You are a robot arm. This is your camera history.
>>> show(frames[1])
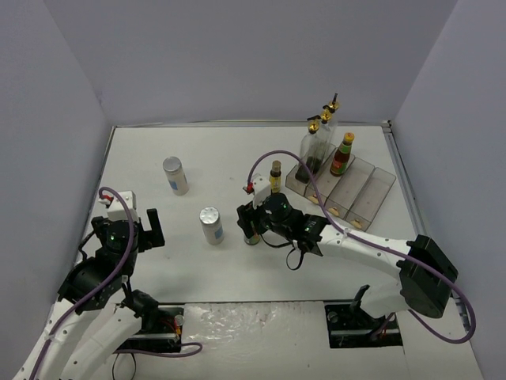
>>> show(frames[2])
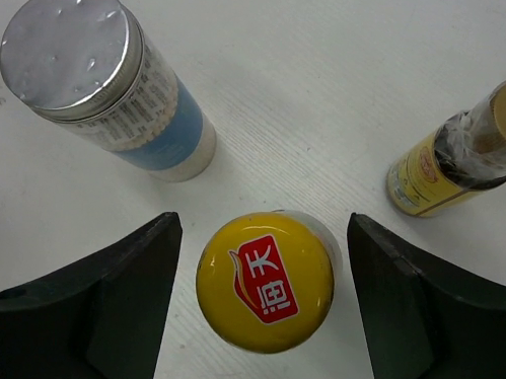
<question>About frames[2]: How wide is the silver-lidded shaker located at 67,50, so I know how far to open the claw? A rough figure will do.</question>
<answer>about 0.05 m</answer>
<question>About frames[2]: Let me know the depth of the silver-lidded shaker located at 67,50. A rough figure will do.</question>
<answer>about 0.16 m</answer>
